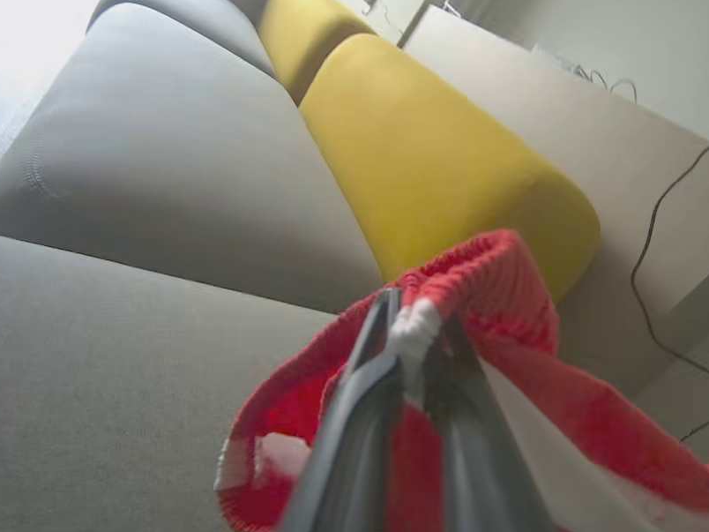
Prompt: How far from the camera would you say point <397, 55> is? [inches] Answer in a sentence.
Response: Point <397, 55> lies at roughly 49.8 inches from the camera.

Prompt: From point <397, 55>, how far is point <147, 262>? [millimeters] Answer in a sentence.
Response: The distance separating point <397, 55> and point <147, 262> is roughly 1004 millimeters.

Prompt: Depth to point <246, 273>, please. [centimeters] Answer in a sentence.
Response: The distance between the lens and point <246, 273> is 64.3 centimeters.

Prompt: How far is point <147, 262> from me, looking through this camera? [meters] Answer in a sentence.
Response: Point <147, 262> lies at roughly 0.576 meters from the camera.

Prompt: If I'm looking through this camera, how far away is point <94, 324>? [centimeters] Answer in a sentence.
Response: From where the picture was taken, point <94, 324> is about 35.7 centimeters away.

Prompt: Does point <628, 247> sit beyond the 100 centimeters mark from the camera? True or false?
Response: False.

